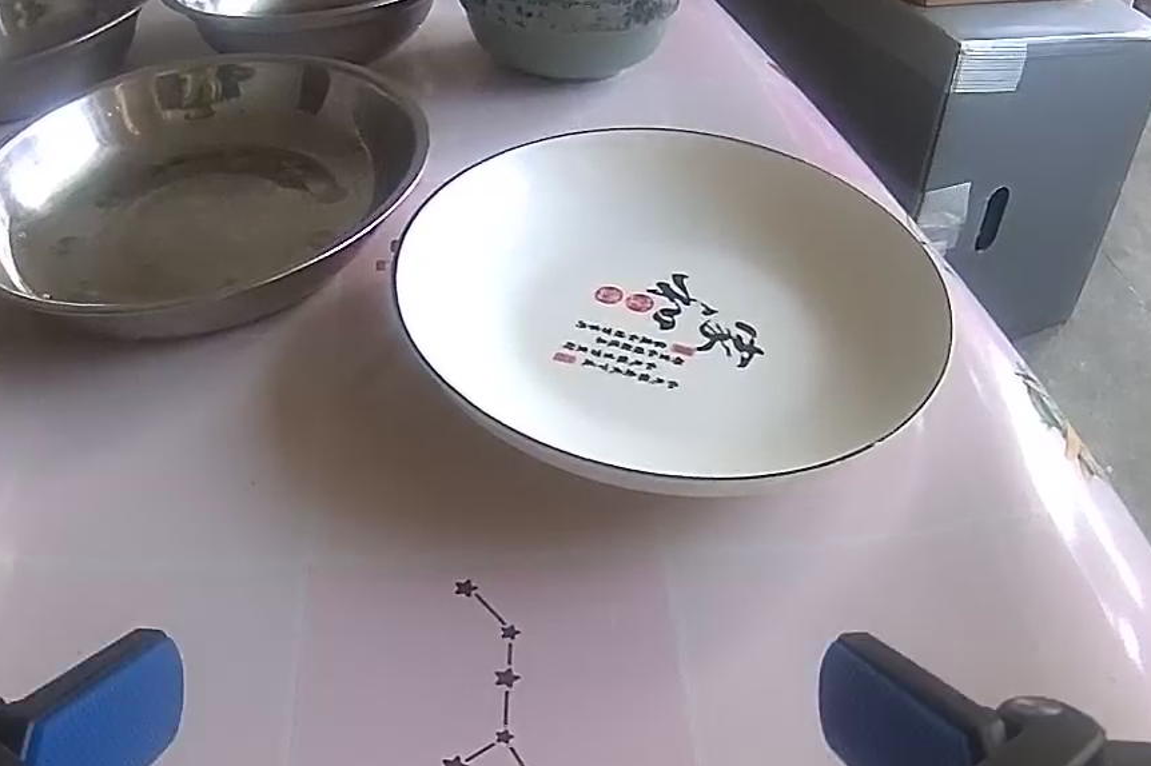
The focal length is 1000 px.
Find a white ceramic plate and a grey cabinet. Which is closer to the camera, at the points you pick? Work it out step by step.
White ceramic plate: at (669, 310), depth ≈ 35.4 cm
Grey cabinet: at (1018, 128), depth ≈ 84.7 cm
Comparison: 35.4 < 84.7
Answer: white ceramic plate
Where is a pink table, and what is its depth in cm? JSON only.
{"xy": [242, 514], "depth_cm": 29.0}
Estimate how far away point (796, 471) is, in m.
0.26
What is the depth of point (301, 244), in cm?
38.4
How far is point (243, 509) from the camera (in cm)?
29.2
